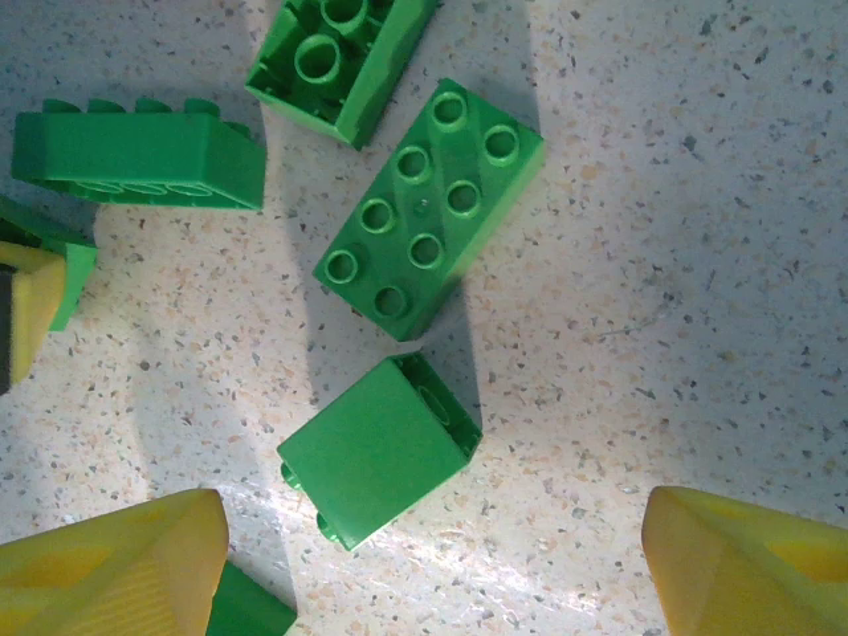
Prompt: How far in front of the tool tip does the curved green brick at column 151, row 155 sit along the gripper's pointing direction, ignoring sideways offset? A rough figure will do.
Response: 8cm

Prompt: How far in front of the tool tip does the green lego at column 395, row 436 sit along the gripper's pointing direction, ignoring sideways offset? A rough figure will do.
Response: 3cm

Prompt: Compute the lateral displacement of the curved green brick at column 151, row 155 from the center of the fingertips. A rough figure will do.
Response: Left by 8cm

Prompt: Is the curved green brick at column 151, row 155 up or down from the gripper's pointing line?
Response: Up

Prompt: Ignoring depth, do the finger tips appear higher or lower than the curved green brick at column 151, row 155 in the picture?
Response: Lower

